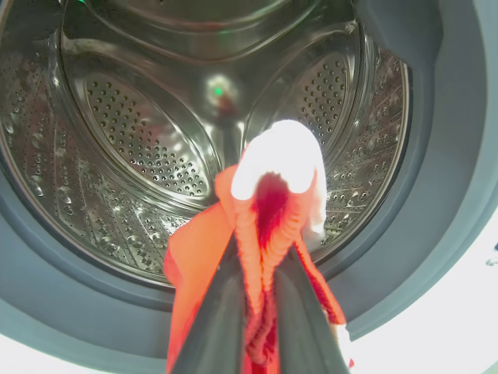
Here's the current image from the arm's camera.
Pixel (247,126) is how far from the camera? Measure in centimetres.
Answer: About 40.0 centimetres.
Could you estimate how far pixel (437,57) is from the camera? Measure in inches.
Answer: I'd estimate 4.9 inches.
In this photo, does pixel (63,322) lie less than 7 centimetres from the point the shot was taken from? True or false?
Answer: False
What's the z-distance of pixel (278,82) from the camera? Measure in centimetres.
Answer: Somewhere near 36.5 centimetres.
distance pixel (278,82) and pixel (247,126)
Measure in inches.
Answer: About 3.2 inches, straight-line.
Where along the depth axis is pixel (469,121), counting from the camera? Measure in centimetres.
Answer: Pixel (469,121) sits about 11.8 centimetres away.
